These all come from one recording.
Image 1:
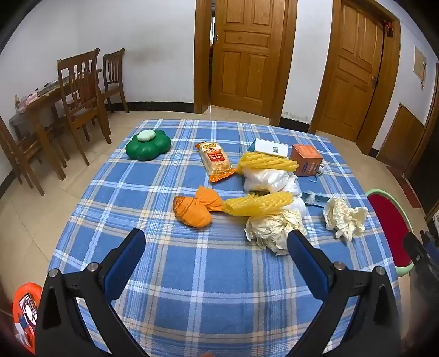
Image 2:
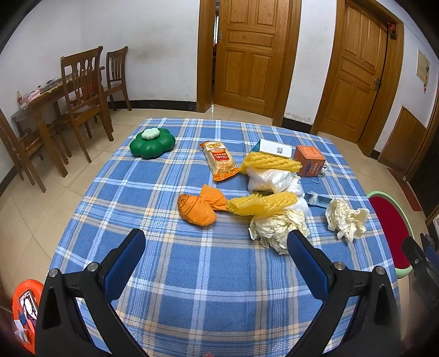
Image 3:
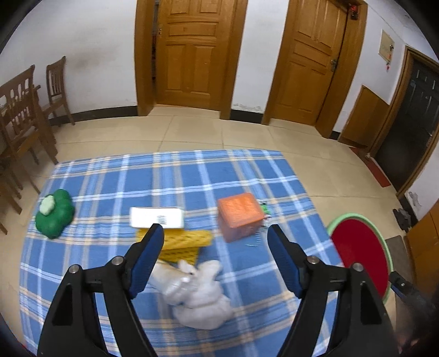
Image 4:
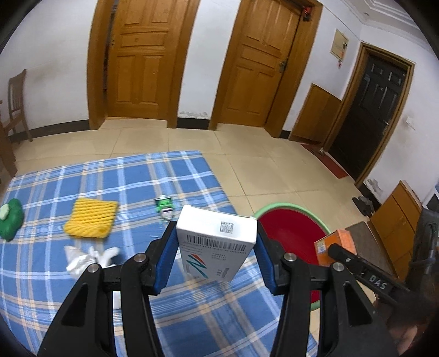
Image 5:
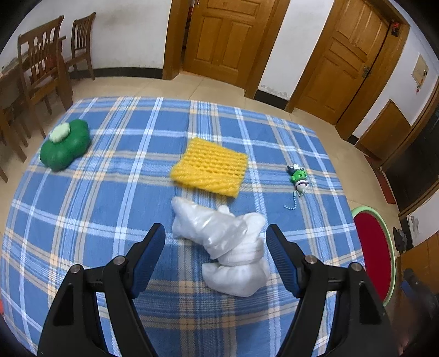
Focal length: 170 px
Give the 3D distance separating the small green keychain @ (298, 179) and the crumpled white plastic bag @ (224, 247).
The distance separating the small green keychain @ (298, 179) and the crumpled white plastic bag @ (224, 247) is roughly 159 mm.
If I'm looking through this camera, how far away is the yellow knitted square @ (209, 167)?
In this image, the depth of the yellow knitted square @ (209, 167) is roughly 193 mm.
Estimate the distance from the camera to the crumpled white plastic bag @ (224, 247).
The distance from the camera to the crumpled white plastic bag @ (224, 247) is 115 mm.
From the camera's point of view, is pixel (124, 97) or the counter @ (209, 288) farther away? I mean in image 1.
Of the counter @ (209, 288) and pixel (124, 97), the camera is farther from pixel (124, 97).
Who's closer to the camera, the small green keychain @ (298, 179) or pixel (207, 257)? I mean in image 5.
Looking at the small green keychain @ (298, 179) and pixel (207, 257), the camera sits closer to pixel (207, 257).
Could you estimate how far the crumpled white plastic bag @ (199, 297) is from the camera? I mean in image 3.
The crumpled white plastic bag @ (199, 297) is at a depth of 132 mm.
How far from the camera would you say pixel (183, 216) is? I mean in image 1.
Pixel (183, 216) appears at a camera distance of 206 mm.
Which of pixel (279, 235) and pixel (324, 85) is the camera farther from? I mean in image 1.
Of the two, pixel (279, 235) and pixel (324, 85), the farther is pixel (324, 85).
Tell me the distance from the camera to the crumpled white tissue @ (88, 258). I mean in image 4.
Measured from the camera, the crumpled white tissue @ (88, 258) is 130 mm away.
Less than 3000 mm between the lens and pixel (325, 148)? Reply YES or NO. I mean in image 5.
YES.
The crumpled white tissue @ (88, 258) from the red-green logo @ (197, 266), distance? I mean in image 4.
The crumpled white tissue @ (88, 258) and the red-green logo @ (197, 266) are 124 mm apart.
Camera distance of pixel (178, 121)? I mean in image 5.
The picture puts pixel (178, 121) at a depth of 256 mm.
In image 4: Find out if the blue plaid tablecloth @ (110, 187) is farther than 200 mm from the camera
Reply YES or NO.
YES.
